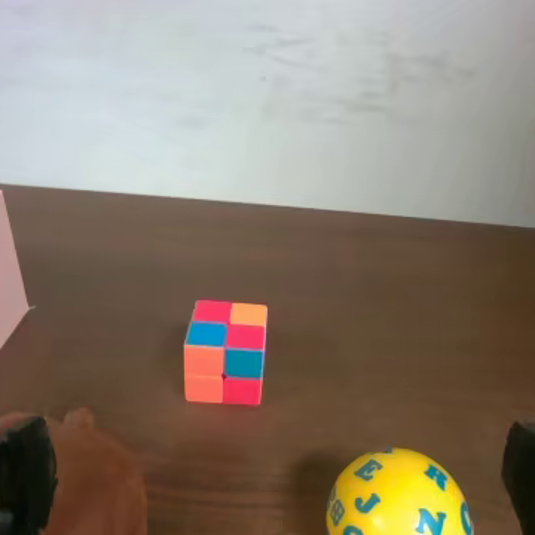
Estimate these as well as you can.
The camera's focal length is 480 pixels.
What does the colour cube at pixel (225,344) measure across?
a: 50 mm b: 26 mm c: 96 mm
a: 50 mm
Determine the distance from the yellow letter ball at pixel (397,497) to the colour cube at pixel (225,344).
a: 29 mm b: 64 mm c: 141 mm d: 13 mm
c: 141 mm
